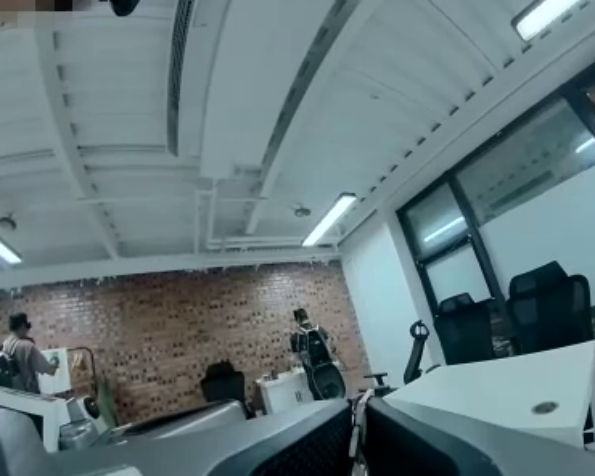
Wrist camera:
For this image, is the camera closer to the point at 295,116 or not, when compared with the point at 433,359?
yes
what is distance of the point at 293,203 to the camera
(in feet)
Depth: 10.0 ft.
How big is the depth gap between the point at 150,398 and the point at 547,258 (feet)?
The point at 150,398 is farther by 2.9 ft.
Distance of the point at 468,123 from the lens (feet)?
I'd estimate 6.6 ft.
How far back from the lens is the point at 295,71 (feet)?
It's 4.7 ft away.
If you stretched a string from the point at 468,123 straight to the point at 150,398, how long would it be (feet)?
About 15.3 ft.
